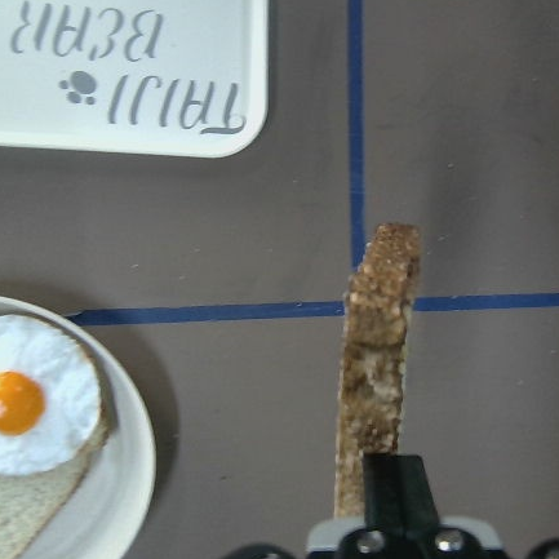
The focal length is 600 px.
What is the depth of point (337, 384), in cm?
40.3
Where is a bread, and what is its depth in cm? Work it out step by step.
Pixel: (380, 294)
Edges: (340, 367), (403, 374)
Size in pixels = sqrt((403 - 340)^2 + (374 - 367)^2) = 63 px
Physical size: about 1.8 cm
Distance = focal length * physical size / size in pixels = 600 * 1.8 / 63 = 17.1 cm
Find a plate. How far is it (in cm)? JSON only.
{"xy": [93, 529], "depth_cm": 36.7}
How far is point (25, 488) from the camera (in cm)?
35.0
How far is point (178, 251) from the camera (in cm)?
37.4
